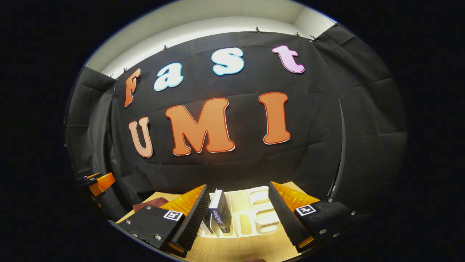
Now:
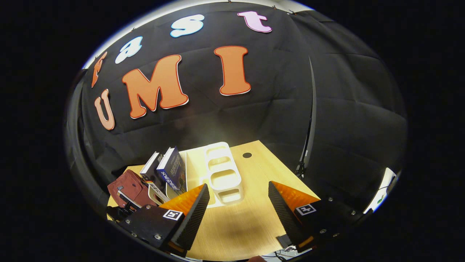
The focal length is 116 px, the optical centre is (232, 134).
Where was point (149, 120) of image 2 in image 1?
[192, 159]
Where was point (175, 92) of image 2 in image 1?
[222, 139]
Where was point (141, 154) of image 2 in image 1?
[176, 186]
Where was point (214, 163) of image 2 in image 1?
[257, 203]
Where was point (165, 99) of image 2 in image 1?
[211, 143]
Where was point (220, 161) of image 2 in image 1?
[263, 201]
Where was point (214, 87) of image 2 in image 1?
[259, 136]
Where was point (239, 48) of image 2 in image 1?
[280, 95]
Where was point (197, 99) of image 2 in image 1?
[242, 146]
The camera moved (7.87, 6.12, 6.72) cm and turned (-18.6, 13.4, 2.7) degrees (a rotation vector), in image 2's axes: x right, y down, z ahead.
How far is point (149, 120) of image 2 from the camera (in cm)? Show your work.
Same point in image 1: (192, 159)
Lens distortion: too large to triangulate
Depth by eye ~ 48.8 cm
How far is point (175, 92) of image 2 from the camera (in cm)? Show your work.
Same point in image 1: (222, 139)
Lens distortion: too large to triangulate
Depth by eye ~ 45.1 cm
